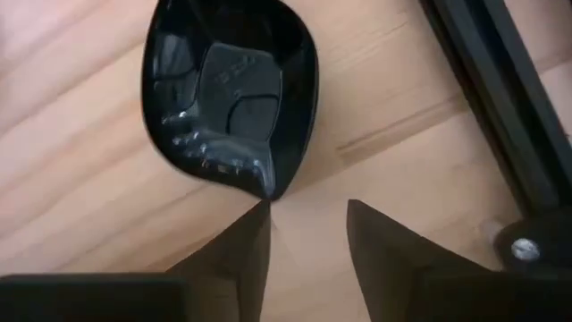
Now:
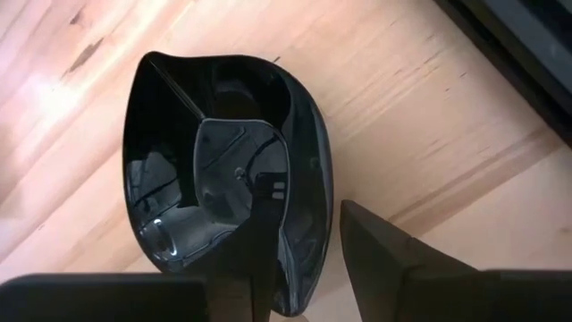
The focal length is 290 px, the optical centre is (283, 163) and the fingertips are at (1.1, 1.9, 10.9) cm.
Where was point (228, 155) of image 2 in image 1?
[231, 77]
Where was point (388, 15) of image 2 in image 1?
out of view
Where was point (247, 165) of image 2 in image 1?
[246, 89]
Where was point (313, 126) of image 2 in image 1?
[312, 68]
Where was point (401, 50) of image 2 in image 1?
[379, 16]
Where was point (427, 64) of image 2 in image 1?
[394, 31]
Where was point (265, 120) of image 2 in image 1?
[272, 53]
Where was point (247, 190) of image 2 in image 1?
[243, 110]
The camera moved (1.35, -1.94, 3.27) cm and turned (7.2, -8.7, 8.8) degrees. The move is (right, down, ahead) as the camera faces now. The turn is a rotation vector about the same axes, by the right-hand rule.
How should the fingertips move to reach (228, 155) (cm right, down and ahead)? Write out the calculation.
Same point in image 1: (231, 77)
Lens distortion: small
With the camera's turn undone = (231, 77) rotated by (-7.2, 8.7, -8.8) degrees = (267, 122)
Disparity in x = 267 − 228 = 39 px
Pixels from centre = 267 − 283 = -16 px
Depth = (focal length × move right − pixels from centre × move ahead) / disparity = (290 × 1.35 − (-16) × 3.27) / 39 = (391.5 − (-52.32)) / 39 = 443.82 / 39 = 11.4 cm
Right of the camera = (x − centre x) × depth / focal length = (228 − 283) × 11.4 / 290 = -2.2 cm
Down from the camera = (y − centre y) × depth / focal length = (155 − 163) × 11.4 / 290 = -0.3 cm
From the fingertips = (right, down, depth) − fingertips = (-2.2, -0.3, 11.4) − (1.1, 1.9, 10.9) = (-3.3, -2.2, 0.5) cm
Between the fingers? no
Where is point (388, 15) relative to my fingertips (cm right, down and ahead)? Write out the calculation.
Same point in image 1: out of view, so can't triangulate
Estimated depth ≈ 10.7 cm
Right of the camera = (x − centre x) × depth / focal length = (388 − 283) × 10.7 / 290 = 3.9 cm
Down from the camera = (y − centre y) × depth / focal length = (15 − 163) × 10.7 / 290 = -5.5 cm
From the fingertips = (right, down, depth) − fingertips = (3.9, -5.5, 10.7) − (1.1, 1.9, 10.9) = (2.8, -7.4, -0.2) cm
Between the fingers? no
